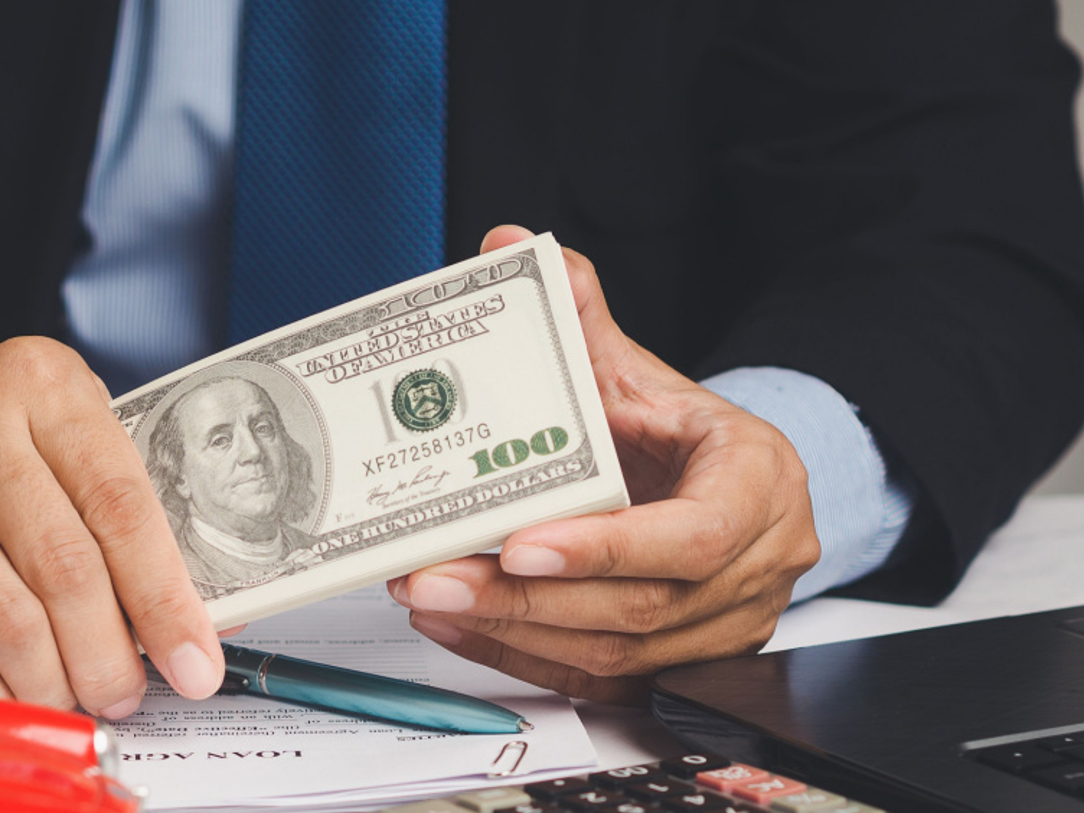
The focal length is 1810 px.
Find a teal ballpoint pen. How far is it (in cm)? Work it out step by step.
Position in the image: (362, 694)
Endpoints: (224, 666), (528, 728)
Size in the image = √((528 - 224)² + (728 - 666)²) = 310 px
Real size ≈ 8.9 cm
Depth = focal length × real size / size in the image = 1810 × 8.9 / 310 = 52.0 cm
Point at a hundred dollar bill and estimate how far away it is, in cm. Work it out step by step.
Position in the image: (381, 436)
Endpoints: (166, 509), (588, 363)
Size in the image = √((588 - 166)² + (509 - 363)²) = 447 px
Real size ≈ 13.3 cm
Depth = focal length × real size / size in the image = 1810 × 13.3 / 447 = 53.9 cm
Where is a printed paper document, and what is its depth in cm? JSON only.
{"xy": [224, 725], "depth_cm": 51.6}
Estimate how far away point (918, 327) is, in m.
0.669
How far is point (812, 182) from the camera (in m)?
0.767
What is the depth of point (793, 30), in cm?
79.3
